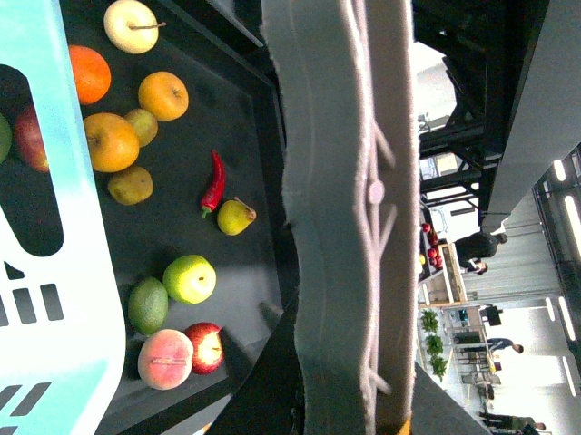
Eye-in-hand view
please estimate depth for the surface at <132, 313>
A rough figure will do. ~52 cm
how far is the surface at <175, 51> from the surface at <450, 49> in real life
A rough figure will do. ~61 cm
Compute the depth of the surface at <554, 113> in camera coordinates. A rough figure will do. ~43 cm
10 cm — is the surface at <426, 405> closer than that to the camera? yep
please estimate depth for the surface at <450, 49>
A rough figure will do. ~83 cm
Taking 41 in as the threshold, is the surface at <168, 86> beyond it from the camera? nope
